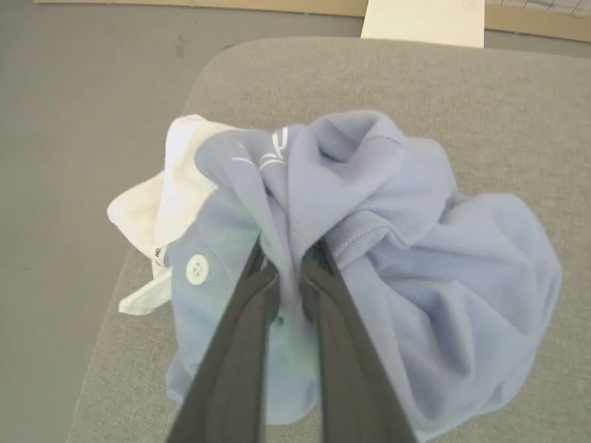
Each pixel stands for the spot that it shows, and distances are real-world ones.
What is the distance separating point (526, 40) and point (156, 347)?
93.5 cm

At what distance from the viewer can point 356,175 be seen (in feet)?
0.351

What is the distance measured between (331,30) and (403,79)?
0.593m

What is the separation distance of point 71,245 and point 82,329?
19.5 centimetres

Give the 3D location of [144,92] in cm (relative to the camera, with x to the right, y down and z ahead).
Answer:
(-40.0, -34.4, 75.5)

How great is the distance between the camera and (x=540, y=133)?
0.223 m

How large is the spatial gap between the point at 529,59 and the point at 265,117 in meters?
0.232

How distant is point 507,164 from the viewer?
8.57 inches

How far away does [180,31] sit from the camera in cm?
79.6

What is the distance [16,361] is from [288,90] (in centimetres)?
81.5

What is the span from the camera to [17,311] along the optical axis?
0.636 meters

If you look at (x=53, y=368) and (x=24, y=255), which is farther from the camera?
(x=24, y=255)

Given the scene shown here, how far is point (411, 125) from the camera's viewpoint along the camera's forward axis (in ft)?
0.780

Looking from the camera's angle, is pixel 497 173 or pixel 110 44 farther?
pixel 110 44

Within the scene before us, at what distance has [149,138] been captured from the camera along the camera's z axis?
0.716 meters

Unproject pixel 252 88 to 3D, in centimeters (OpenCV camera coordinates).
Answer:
(-4.2, -12.8, 27.9)

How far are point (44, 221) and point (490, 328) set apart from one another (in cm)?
89.4

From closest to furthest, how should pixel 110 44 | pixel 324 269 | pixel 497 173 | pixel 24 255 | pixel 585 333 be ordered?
pixel 324 269 < pixel 585 333 < pixel 497 173 < pixel 24 255 < pixel 110 44

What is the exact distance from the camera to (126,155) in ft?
2.332

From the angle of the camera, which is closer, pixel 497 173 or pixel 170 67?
pixel 497 173

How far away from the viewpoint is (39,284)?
64.7 cm

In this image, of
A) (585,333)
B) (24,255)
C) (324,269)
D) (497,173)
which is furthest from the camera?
(24,255)

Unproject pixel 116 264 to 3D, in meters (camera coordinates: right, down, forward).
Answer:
(-0.392, 0.093, 0.635)
